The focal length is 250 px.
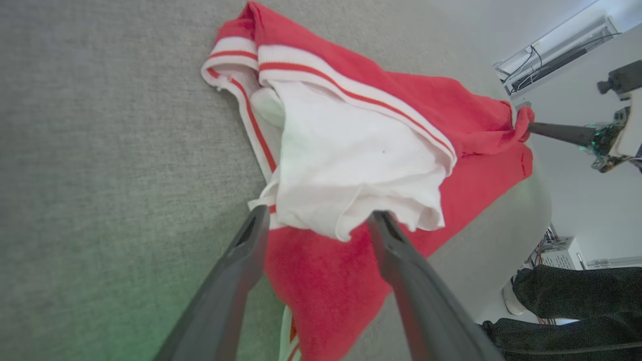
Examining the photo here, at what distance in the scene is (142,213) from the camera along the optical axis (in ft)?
0.299

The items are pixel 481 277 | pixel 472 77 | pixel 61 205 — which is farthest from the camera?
pixel 472 77

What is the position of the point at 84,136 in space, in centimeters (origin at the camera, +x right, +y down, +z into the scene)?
(-8.6, -1.3, 8.8)

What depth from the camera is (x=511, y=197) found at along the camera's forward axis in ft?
1.007

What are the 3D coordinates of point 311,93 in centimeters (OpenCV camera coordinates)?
(-0.3, -3.8, 11.9)

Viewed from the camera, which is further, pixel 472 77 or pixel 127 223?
pixel 472 77

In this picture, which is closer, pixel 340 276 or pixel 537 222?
pixel 340 276

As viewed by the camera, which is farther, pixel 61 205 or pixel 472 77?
pixel 472 77

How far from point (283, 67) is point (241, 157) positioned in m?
0.046

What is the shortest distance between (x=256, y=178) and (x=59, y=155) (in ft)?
0.234

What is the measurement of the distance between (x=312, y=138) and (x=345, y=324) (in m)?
0.092

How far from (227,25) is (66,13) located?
66mm

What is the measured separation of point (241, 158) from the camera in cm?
11.7

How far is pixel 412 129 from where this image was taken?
5.95 inches

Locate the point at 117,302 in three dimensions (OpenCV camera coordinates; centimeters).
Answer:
(-6.9, 4.5, 8.1)

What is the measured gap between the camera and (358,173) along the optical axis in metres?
0.117

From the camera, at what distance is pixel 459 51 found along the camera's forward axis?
343mm

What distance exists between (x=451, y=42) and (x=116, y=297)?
0.425m

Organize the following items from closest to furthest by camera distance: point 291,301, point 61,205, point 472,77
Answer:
point 61,205
point 291,301
point 472,77

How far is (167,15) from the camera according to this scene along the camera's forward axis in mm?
121

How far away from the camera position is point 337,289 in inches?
4.83

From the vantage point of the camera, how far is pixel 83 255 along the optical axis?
7.9 centimetres

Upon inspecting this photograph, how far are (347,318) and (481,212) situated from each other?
20.2 cm
